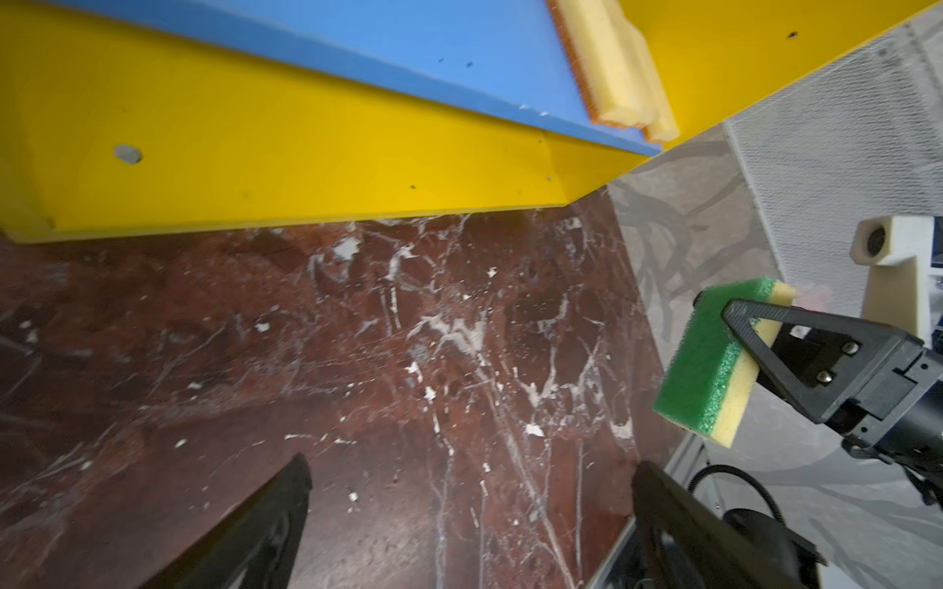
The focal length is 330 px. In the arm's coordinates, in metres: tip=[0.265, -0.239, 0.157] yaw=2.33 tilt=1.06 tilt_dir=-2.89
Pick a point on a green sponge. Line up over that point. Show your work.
Green sponge: at (712, 375)
Spot straight below the gripper: (301, 465)
Offset right in the image: about 0.219 m
Offset up in the image: about 0.051 m
Image right, in the arm's axes = (cos(yaw), sin(yaw)) = (cos(2.33), sin(2.33)) = (-0.688, 0.725)
Image up, in the arm's axes = (-sin(yaw), cos(yaw)) = (-0.725, -0.688)
Move = offset right * image right + offset up * image up = 0.219 * (-0.688, 0.725) + 0.051 * (-0.725, -0.688) = (-0.188, 0.124) m
Goal = tip + move = (0.265, -0.239) + (-0.188, 0.124) = (0.077, -0.115) m
Length of the move = sqrt((-0.188)^2 + 0.124^2) = 0.225 m
Lined up already (within 0.02 m)? 0.225 >= 0.02, so no
